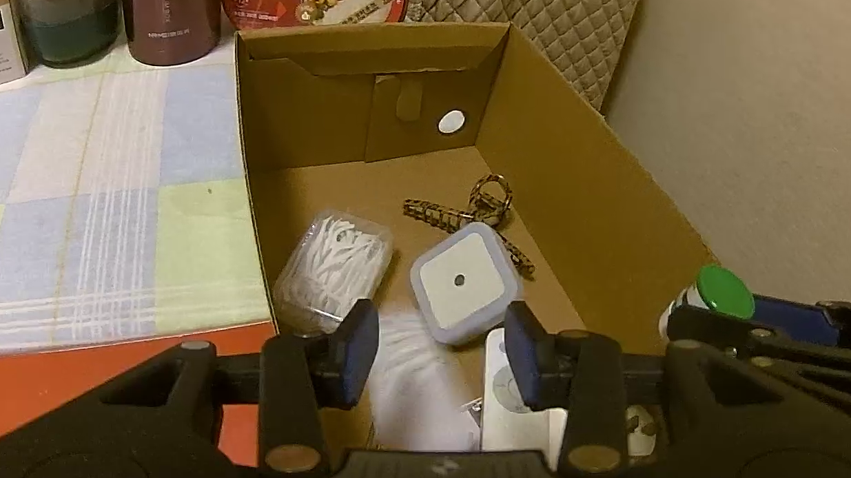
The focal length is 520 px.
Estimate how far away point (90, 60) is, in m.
0.46
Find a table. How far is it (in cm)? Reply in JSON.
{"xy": [79, 178], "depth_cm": 35.1}
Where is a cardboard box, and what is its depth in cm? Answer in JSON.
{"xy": [596, 178], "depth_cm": 32.8}
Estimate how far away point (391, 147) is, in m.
0.43
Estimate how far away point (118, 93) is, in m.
0.43
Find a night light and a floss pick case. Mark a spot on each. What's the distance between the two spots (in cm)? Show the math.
Night light: pixel (458, 291), depth ≈ 31.5 cm
Floss pick case: pixel (334, 274), depth ≈ 32.0 cm
Offset across the image ≈ 7.9 cm
Depth offset = 32.0 - 31.5 = 0.5 cm
Distance = √(offset across the image² + depth offset²) = √(7.9² + 0.5²) = 7.9 cm
